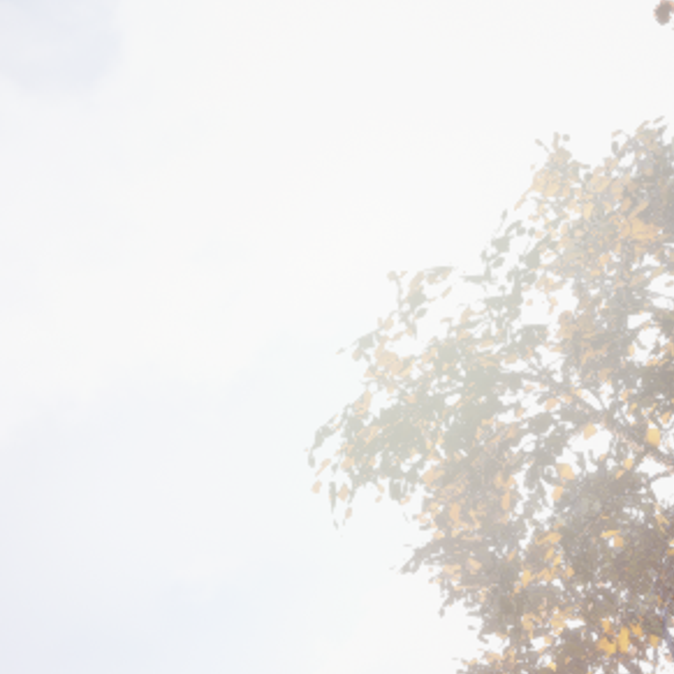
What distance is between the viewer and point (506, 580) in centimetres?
3741

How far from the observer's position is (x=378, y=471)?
3860 cm

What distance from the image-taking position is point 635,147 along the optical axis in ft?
152

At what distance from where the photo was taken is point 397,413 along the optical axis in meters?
37.3

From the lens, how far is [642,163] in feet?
158

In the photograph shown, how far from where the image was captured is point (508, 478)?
39.0 meters

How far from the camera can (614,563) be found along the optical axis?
5584cm
